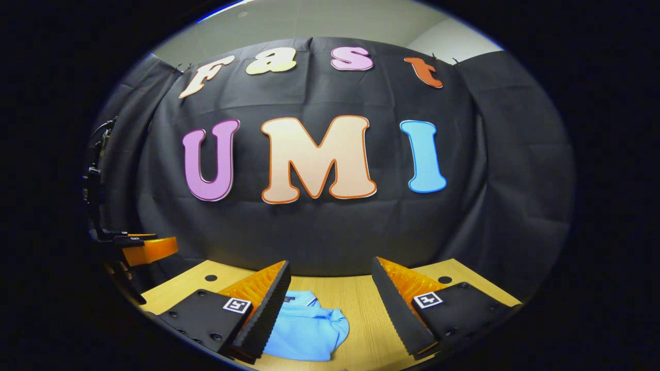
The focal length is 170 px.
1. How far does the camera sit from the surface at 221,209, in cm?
48.9
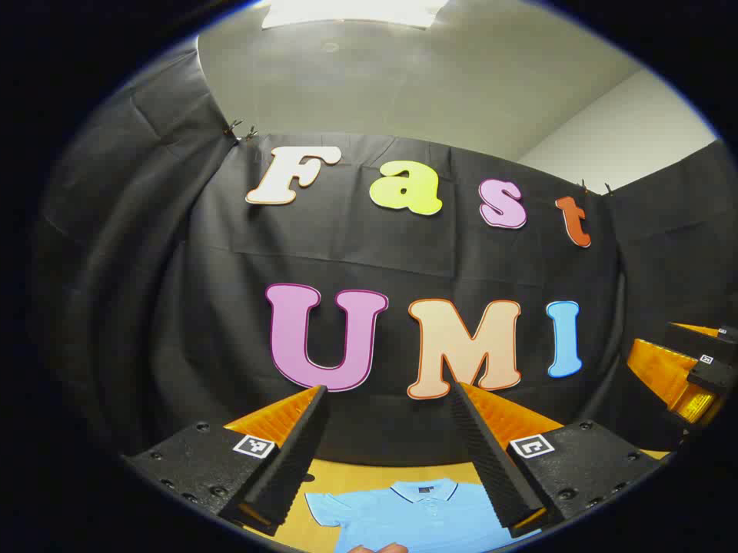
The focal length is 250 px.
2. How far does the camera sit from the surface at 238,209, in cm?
67.0
